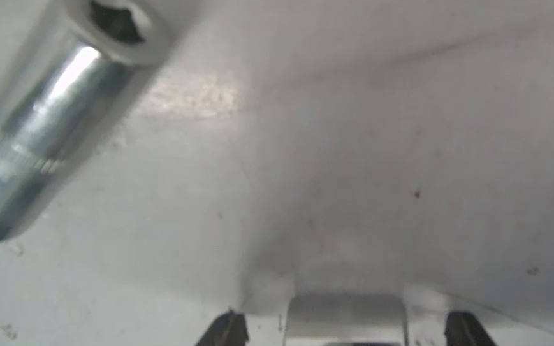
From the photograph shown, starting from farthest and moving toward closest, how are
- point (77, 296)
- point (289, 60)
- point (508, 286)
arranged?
point (77, 296) > point (508, 286) > point (289, 60)

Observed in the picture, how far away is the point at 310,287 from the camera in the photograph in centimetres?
10.3

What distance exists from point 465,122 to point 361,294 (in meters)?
0.047

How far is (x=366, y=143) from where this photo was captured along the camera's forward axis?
0.079 metres

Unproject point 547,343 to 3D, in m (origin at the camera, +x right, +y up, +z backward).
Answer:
(0.065, -0.038, -0.101)

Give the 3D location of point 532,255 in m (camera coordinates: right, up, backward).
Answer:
(0.054, -0.016, -0.087)

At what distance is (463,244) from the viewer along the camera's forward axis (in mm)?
89

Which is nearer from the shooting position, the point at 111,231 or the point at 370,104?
the point at 370,104

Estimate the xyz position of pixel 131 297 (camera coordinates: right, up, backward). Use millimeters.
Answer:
(-33, -26, -115)

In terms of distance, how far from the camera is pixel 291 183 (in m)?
0.088

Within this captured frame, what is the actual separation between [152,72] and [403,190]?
50 mm

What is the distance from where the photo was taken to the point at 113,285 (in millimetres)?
113

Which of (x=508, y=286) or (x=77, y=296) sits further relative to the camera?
(x=77, y=296)

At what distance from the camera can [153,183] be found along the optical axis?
0.094 m

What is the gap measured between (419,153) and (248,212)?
3.7 centimetres

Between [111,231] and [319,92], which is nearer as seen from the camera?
[319,92]

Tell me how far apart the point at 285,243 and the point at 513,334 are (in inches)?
2.29

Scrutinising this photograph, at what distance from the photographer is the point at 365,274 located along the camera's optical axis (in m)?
0.098

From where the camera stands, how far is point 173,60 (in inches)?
3.01

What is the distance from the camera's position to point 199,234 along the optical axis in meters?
0.100

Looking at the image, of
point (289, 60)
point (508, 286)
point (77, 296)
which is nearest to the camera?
point (289, 60)

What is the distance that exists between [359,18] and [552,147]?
0.139ft

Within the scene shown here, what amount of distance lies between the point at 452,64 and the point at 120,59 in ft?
0.169
